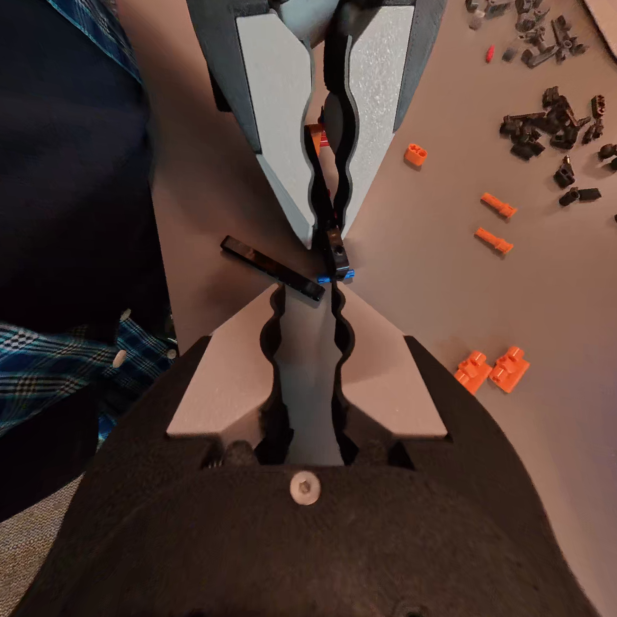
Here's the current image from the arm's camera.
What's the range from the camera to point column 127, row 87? 154 millimeters
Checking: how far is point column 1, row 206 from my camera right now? 102 millimeters
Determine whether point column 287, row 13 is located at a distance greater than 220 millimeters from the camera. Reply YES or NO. NO
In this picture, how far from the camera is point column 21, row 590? 676 millimeters
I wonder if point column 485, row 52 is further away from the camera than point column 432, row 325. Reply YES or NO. YES
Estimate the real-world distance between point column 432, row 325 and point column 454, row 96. 200 millimeters
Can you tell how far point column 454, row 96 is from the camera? 216 millimeters
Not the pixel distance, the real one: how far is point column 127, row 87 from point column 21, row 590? 1200 millimeters
